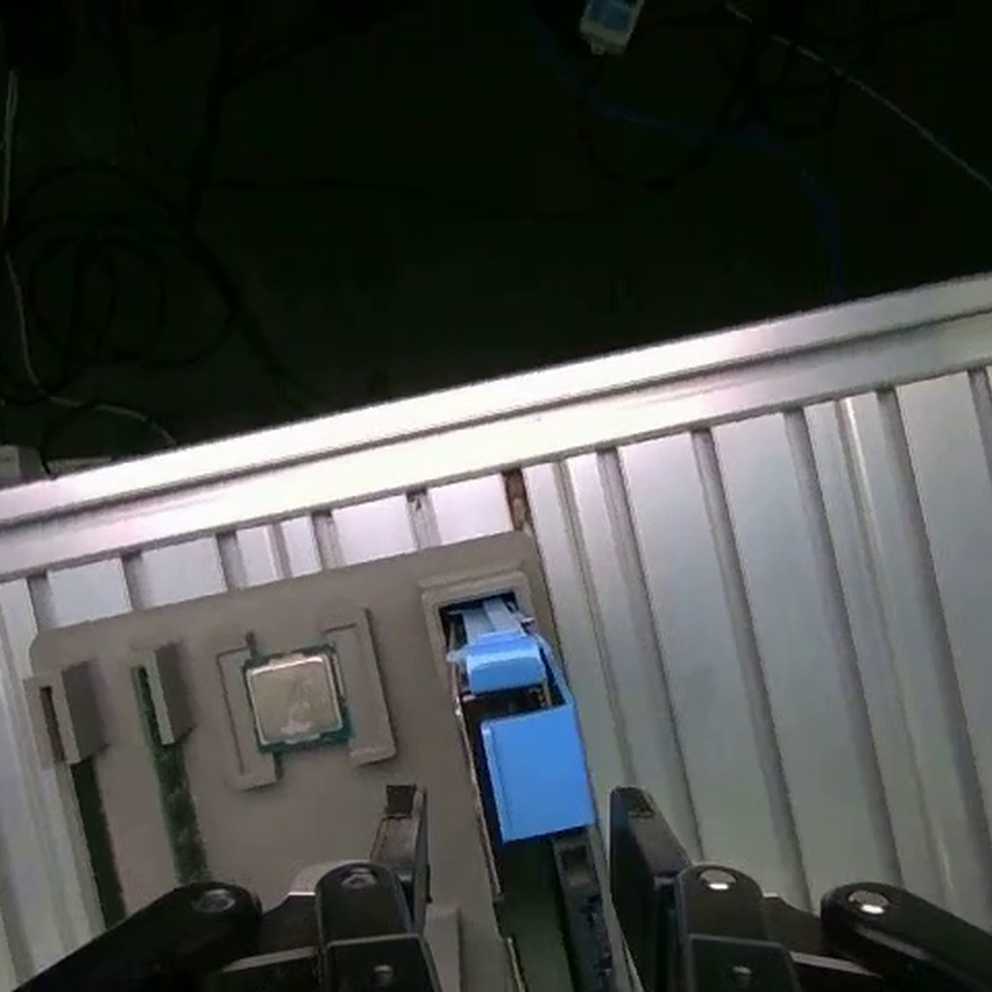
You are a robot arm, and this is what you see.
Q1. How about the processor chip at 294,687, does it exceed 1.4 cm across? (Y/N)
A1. Y.

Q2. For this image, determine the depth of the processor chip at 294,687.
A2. 0.310 m.

